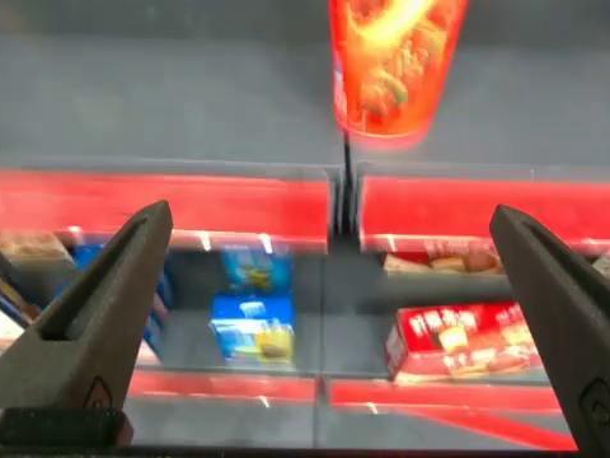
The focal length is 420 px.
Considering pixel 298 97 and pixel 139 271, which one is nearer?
pixel 139 271

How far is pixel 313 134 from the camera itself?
10.29 inches

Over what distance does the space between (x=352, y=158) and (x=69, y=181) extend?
172 millimetres

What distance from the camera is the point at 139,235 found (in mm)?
103

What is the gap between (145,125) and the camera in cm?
26.7

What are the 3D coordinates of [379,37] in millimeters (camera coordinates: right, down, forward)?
(38, -97, 209)

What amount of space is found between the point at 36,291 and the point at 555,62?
0.68 metres

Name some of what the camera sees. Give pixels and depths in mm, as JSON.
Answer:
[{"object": "red can", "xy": [394, 64], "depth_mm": 218}]

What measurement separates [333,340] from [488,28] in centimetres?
42.9

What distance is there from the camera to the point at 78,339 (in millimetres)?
76

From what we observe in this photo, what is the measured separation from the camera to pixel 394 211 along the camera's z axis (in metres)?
0.25

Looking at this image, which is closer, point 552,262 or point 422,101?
point 552,262

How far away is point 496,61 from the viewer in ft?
0.98

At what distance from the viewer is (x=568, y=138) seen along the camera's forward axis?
25.3 centimetres

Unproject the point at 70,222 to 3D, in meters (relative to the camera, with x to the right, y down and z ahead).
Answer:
(-0.150, -0.004, 0.263)

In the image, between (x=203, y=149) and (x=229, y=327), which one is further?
(x=229, y=327)

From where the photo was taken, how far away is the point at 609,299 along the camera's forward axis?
0.279 feet

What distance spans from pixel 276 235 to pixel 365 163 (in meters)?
0.07
